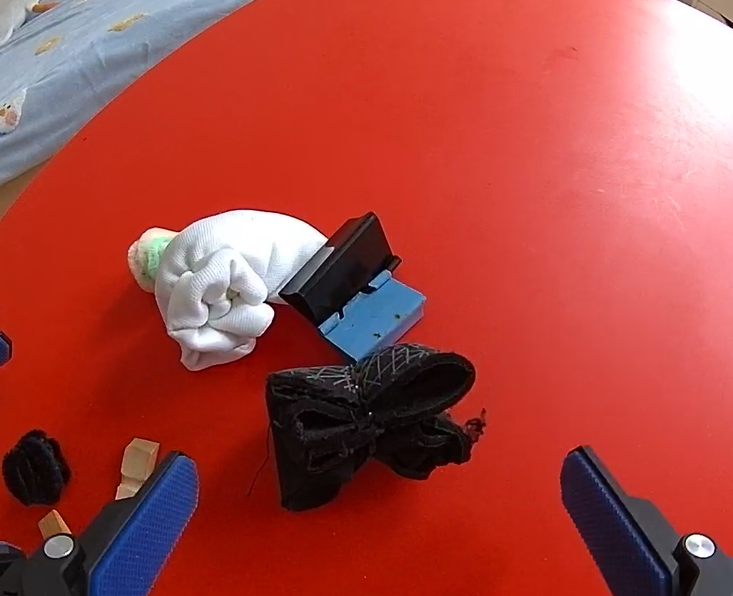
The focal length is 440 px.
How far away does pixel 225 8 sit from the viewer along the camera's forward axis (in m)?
0.48

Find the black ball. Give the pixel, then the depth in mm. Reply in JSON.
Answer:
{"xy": [33, 464], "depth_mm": 115}

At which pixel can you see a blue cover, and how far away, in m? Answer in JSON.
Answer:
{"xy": [90, 17], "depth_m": 0.665}

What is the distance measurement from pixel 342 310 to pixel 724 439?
0.15 meters

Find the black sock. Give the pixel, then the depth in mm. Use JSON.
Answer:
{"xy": [368, 421], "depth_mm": 104}

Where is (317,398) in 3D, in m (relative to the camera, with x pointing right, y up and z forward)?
(-0.012, -0.024, 0.104)

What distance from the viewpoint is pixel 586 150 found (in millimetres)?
195

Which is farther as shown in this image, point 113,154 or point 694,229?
point 113,154

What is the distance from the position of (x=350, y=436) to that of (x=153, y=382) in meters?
0.09

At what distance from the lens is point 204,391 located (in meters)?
0.15

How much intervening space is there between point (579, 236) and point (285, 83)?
0.19m

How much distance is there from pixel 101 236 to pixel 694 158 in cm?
32.5

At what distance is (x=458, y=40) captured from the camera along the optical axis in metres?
0.26

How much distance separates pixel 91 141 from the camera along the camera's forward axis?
24.8 centimetres

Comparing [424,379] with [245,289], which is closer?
[424,379]

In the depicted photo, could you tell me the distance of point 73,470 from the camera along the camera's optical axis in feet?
0.44

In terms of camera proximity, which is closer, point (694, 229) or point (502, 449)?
point (502, 449)

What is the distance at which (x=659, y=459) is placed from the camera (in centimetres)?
11.8

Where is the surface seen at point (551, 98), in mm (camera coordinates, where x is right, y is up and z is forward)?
(105, 117, 219)

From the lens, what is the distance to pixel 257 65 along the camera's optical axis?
0.26 metres
